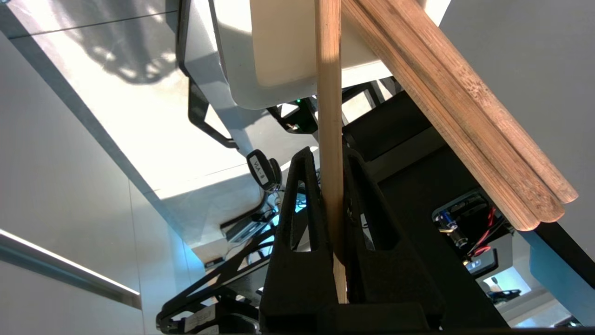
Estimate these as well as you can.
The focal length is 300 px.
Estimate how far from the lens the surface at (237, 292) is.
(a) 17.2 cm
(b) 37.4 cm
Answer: b
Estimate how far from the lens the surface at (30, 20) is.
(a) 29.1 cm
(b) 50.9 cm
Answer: b
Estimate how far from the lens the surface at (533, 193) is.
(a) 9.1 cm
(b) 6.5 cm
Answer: a
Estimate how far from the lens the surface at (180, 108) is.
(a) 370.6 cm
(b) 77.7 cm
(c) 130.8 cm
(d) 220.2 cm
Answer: b
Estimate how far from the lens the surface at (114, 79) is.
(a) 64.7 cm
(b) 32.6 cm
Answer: a
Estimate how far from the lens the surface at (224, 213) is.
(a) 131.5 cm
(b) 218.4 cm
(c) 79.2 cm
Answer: a
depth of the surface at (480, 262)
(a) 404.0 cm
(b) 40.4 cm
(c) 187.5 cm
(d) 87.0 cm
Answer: b
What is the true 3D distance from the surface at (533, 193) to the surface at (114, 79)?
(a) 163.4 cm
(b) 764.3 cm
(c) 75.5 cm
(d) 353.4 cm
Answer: c
